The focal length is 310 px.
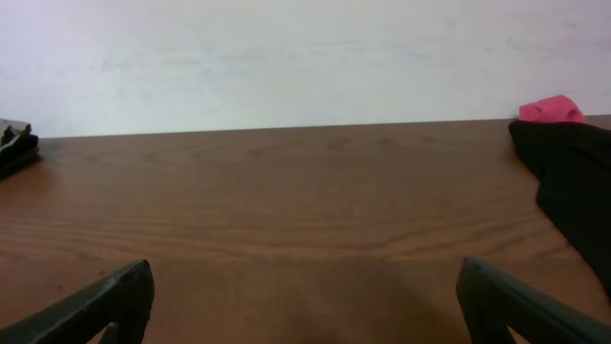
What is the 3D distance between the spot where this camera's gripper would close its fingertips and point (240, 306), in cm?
21.0

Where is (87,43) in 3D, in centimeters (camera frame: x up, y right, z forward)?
(22.8, -38.6, 55.0)

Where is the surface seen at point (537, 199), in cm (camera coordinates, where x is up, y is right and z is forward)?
(-3.5, 29.0, 37.8)

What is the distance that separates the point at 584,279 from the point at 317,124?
1.439ft

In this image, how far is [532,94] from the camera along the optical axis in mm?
560

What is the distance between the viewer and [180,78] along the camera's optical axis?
0.570 metres

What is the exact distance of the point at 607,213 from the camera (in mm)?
336

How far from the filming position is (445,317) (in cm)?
25.5

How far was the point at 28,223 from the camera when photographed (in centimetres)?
40.5

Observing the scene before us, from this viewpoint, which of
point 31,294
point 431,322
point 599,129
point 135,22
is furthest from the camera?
point 135,22

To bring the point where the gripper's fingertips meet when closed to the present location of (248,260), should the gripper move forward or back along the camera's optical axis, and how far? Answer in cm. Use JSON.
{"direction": "forward", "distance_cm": 23.0}

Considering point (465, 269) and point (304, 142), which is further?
point (304, 142)

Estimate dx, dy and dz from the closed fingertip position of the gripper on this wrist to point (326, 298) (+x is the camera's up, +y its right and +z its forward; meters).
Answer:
(-0.080, 0.022, 0.184)

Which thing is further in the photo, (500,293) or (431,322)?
(431,322)

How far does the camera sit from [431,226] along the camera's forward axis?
35.0 cm

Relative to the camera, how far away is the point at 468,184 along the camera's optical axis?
41.5 cm

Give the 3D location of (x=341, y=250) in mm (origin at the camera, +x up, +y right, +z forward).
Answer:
(-84, 41, 327)

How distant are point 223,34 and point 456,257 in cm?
48.0

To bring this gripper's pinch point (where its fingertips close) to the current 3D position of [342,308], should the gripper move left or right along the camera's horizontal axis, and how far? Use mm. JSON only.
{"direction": "right", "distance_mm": 35}

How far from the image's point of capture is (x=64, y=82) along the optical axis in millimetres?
591

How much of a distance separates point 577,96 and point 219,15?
65.1cm

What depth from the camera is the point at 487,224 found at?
347 millimetres

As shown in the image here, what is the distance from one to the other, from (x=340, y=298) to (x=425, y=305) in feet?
0.239

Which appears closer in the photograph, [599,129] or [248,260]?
[248,260]

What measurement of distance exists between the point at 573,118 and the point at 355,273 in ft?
1.542

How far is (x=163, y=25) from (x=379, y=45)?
369mm

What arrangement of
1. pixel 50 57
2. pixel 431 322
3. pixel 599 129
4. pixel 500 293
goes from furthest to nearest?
1. pixel 50 57
2. pixel 599 129
3. pixel 431 322
4. pixel 500 293
